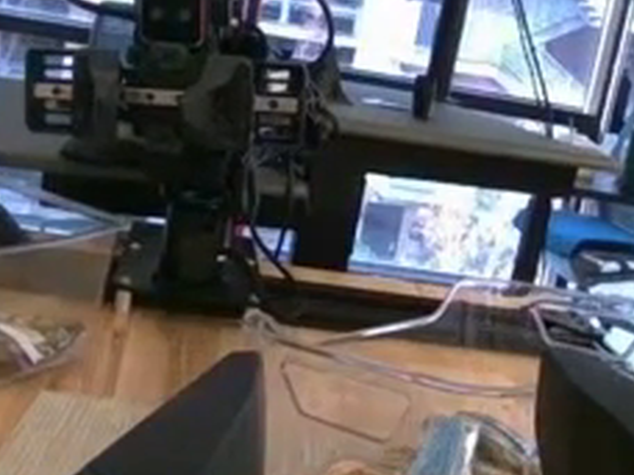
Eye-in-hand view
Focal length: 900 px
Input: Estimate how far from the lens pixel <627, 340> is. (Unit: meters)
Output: 0.848 m
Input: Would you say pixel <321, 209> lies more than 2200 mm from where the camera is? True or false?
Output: False
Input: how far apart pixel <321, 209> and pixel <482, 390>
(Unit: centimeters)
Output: 41.5 cm
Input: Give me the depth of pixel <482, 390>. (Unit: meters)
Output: 0.710 m
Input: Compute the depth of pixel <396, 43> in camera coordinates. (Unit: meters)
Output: 3.353 m
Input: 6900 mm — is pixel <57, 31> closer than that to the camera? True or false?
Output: True
